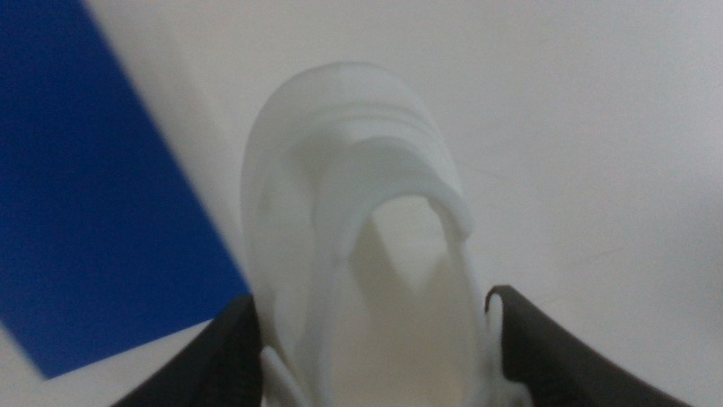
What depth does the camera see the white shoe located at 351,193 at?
About 0.185 m.
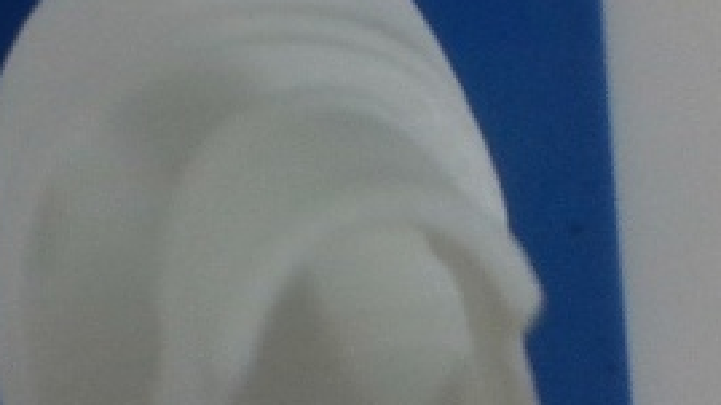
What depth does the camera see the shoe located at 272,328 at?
About 0.123 m.
